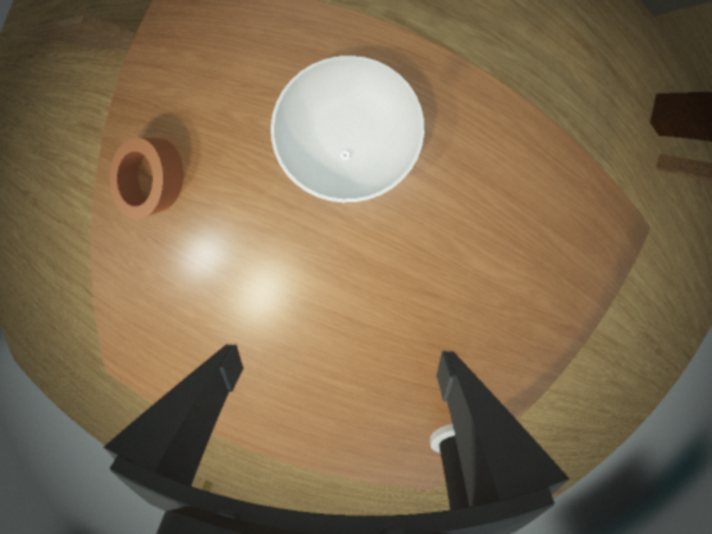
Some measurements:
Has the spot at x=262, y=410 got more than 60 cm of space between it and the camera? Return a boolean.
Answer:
False
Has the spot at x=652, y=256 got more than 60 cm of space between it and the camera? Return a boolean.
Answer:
True
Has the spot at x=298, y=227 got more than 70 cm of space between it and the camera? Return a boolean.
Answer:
False
